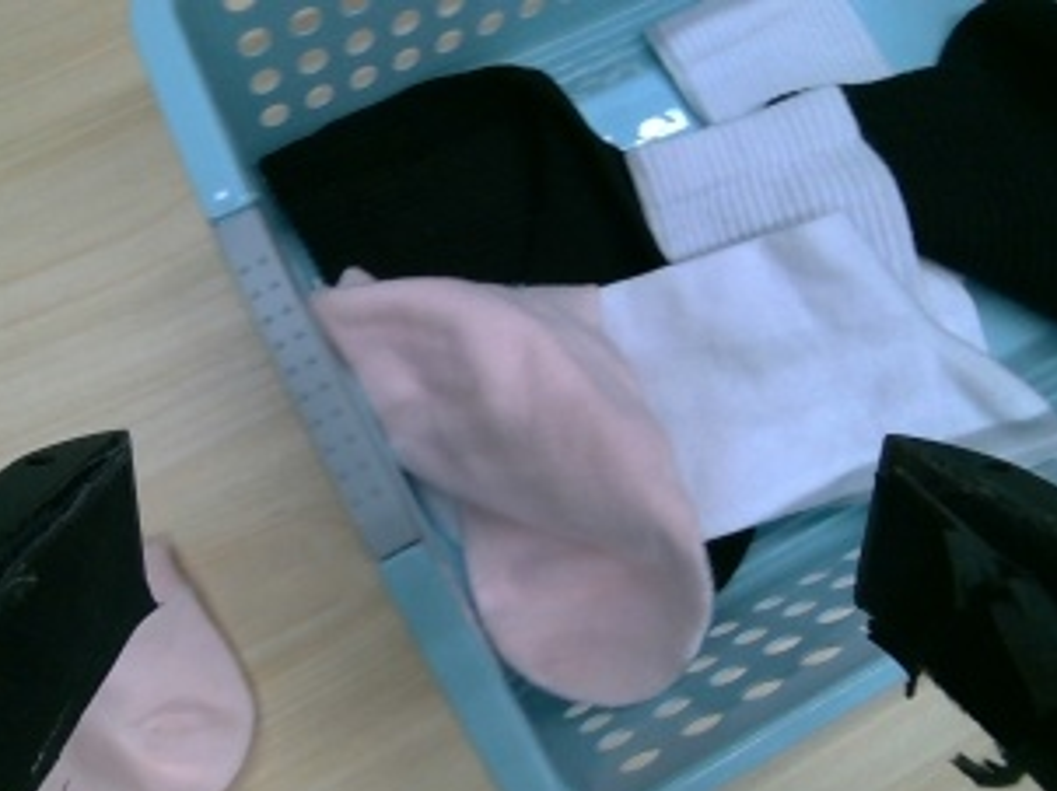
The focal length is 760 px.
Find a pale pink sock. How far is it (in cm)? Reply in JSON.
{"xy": [488, 365], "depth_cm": 17.6}
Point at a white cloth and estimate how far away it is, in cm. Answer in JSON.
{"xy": [785, 351], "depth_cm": 21.9}
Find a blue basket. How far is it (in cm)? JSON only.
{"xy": [260, 64], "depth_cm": 20.9}
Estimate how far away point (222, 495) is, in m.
0.23
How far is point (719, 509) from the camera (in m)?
0.21
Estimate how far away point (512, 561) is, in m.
0.21
